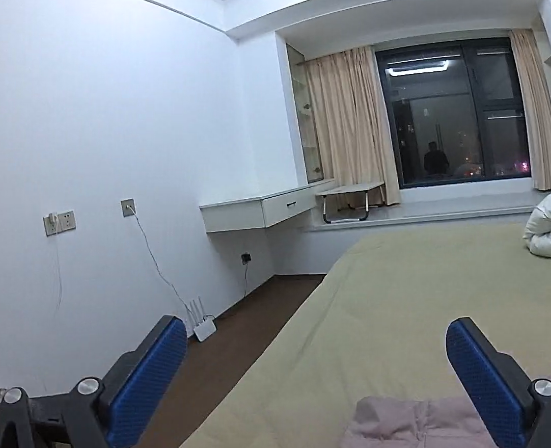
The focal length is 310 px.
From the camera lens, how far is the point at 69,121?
130.6cm

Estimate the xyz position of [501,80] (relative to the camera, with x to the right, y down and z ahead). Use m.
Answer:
(2.367, -1.624, 2.486)

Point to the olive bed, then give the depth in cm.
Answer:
(402, 300), 74.9 cm

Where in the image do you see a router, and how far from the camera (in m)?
[203,325], 1.989 m

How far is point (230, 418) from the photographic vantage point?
42.5 centimetres

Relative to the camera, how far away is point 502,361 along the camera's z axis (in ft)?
0.215

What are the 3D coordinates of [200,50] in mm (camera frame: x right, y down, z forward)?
(-645, -1397, 2221)

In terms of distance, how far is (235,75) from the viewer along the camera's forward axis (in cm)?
258.2

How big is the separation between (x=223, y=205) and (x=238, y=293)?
0.732 meters

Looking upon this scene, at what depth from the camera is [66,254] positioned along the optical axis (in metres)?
1.263

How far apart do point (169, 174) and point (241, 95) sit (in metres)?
1.154

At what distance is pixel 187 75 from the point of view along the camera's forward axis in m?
2.084

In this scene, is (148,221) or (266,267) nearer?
(148,221)

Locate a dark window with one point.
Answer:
(453, 116)

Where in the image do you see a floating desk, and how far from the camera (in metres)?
(265, 208), 1.909 metres

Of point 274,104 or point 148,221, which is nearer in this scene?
point 148,221

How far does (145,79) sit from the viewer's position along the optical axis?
175.6cm

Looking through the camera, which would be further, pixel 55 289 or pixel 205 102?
pixel 205 102

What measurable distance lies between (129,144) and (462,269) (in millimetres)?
1755

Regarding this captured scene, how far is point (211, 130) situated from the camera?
228.0 centimetres

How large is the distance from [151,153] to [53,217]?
29.53 inches
